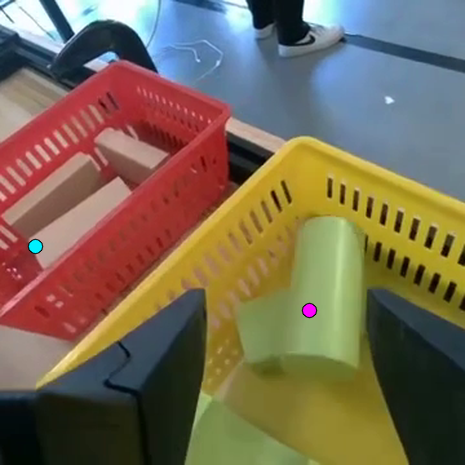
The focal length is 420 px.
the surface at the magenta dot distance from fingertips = 6.2 cm
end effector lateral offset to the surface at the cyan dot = 12.6 cm left
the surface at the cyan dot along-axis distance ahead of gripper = 11.1 cm
